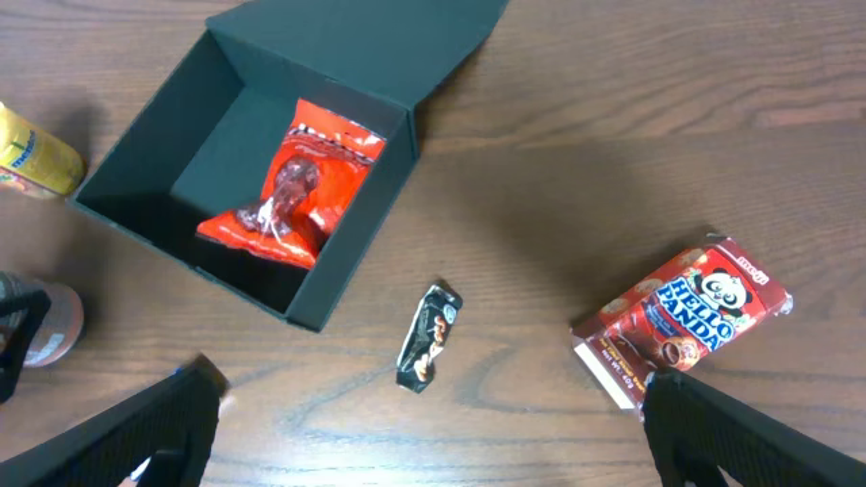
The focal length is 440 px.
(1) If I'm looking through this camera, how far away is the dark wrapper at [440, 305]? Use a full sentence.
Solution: Measured from the camera, the dark wrapper at [440, 305] is 34.9 cm away.
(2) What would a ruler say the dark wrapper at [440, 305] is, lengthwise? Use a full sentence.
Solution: The true length of the dark wrapper at [440, 305], not its pixel size, is 8.3 cm.
